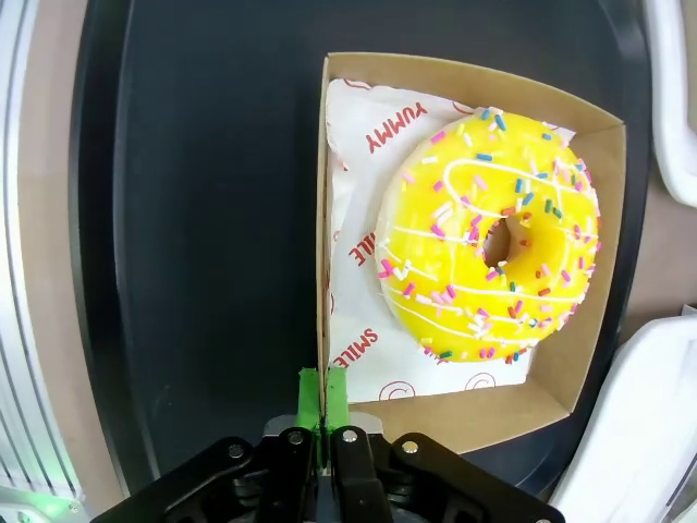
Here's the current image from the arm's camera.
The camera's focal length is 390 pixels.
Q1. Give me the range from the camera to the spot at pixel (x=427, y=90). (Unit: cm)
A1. I'd estimate 13.0 cm.

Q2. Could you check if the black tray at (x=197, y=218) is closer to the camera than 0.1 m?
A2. No

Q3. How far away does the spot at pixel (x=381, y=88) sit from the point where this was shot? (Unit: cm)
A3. About 13.0 cm.

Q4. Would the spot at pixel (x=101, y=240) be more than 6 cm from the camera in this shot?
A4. Yes

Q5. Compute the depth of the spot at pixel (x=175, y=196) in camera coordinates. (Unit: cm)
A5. I'd say 13.9 cm.

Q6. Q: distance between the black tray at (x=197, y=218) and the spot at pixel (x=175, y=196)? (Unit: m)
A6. Best guess: 0.012 m.

